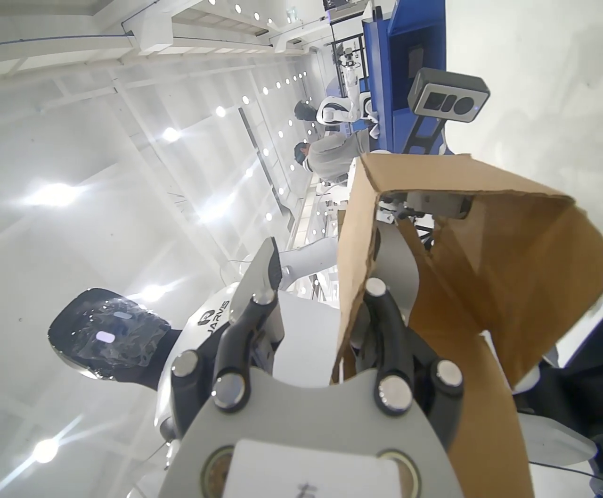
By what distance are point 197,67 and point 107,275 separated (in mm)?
4596

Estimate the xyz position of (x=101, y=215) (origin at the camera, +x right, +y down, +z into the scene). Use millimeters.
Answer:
(-3135, -343, 3191)

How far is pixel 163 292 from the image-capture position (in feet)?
12.388

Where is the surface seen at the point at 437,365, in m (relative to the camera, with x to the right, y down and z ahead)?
(0.041, 0.040, 0.069)

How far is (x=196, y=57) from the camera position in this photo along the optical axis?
15.294ft

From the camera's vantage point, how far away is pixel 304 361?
36.0 centimetres

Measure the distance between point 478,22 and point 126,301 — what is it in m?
0.899

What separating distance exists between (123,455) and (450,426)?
15.747ft

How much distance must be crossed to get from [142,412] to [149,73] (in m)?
5.696

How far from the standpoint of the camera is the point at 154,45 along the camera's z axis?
138.77 inches

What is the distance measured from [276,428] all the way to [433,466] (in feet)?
0.118

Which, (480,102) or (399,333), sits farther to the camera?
(480,102)

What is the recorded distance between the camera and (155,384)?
426 mm

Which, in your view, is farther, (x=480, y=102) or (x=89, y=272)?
(x=89, y=272)

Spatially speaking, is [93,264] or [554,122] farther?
[93,264]

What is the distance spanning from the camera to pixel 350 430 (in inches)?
2.05

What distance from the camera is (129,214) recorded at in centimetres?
349.7

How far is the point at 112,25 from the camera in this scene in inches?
129.22

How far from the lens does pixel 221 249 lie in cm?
467.2

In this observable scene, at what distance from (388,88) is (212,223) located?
433.4 cm

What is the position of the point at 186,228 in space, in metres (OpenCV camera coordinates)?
(-2.284, -0.191, 4.175)

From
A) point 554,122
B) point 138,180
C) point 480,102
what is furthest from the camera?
point 138,180

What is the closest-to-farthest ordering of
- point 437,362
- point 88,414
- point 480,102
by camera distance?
point 437,362 → point 480,102 → point 88,414
